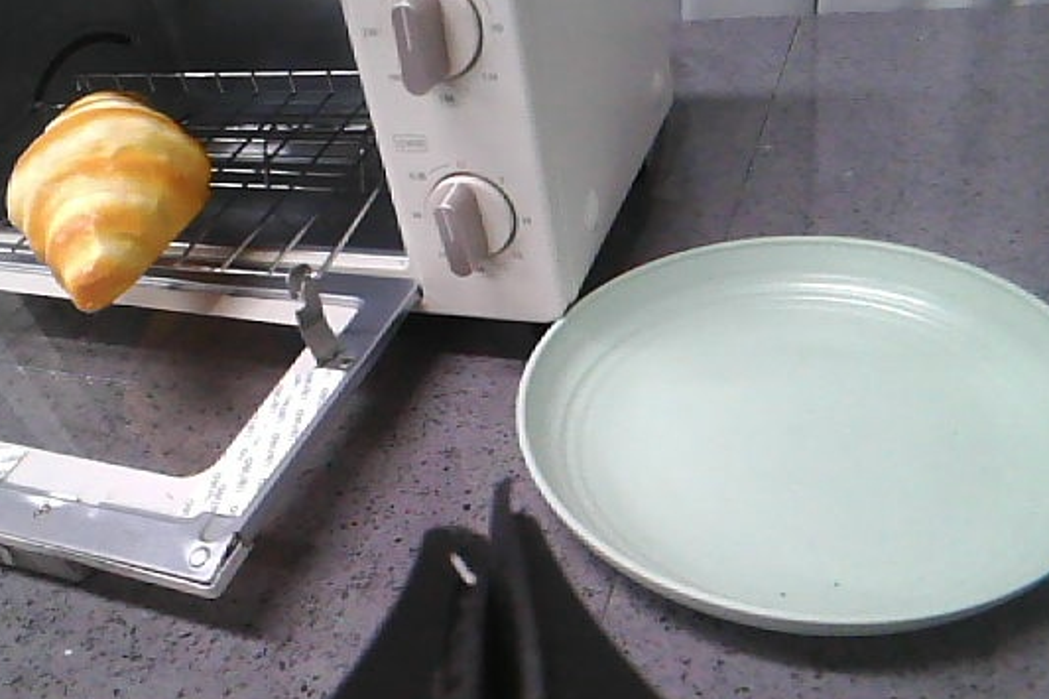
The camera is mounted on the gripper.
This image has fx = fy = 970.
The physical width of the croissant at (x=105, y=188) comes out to eight centimetres.
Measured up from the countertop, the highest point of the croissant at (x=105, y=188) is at twelve centimetres.
